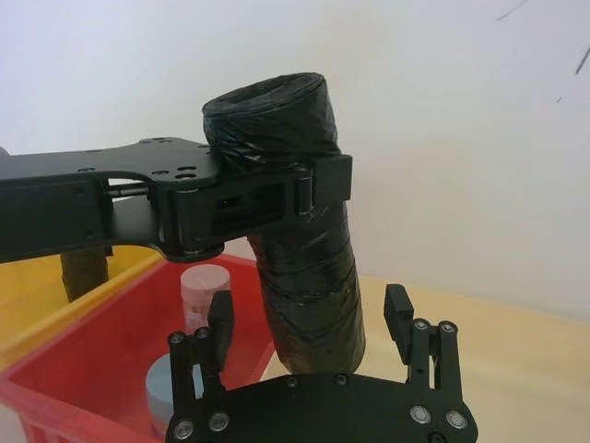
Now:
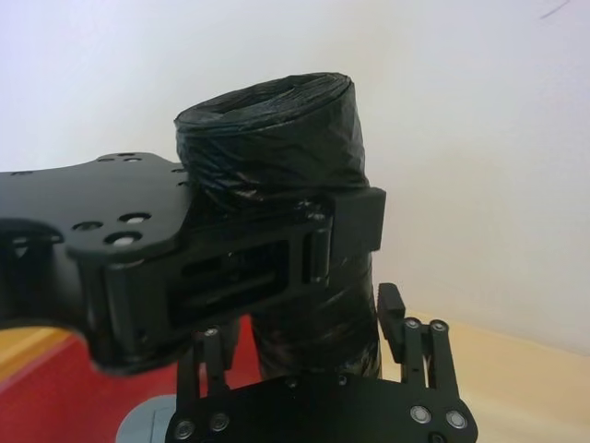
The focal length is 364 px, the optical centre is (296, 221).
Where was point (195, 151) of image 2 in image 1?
[219, 129]
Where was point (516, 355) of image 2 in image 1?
[488, 317]
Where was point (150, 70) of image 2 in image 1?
[151, 72]
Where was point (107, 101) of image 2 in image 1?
[110, 102]
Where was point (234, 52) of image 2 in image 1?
[229, 53]
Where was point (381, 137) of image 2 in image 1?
[364, 128]
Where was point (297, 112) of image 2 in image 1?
[288, 101]
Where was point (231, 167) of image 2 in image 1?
[245, 139]
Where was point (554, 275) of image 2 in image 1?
[521, 246]
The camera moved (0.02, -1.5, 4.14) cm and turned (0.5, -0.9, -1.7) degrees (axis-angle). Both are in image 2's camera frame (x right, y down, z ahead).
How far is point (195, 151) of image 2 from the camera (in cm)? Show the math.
Same point in image 1: (219, 129)
Lens distortion: small
With the camera's turn undone = (219, 129) rotated by (-0.5, 0.9, 1.7) degrees = (228, 131)
Parallax in x = 228 − 195 = 33 px
Pixels from centre = 228 − 296 = -68 px
Depth = (focal length × move right − pixels from centre × move ahead) / parallax = (364 × 0.02 − (-68) × 4.14) / 33 = (7.28 − (-281.52)) / 33 = 288.8 / 33 = 8.8 cm
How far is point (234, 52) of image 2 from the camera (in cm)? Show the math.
Same point in image 1: (229, 53)
Lens distortion: small
With the camera's turn undone = (229, 53) rotated by (-0.5, 0.9, 1.7) degrees = (240, 55)
Parallax in x = 240 − 234 = 6 px, too small to triangulate
Depth by eye ≈ 40.6 cm
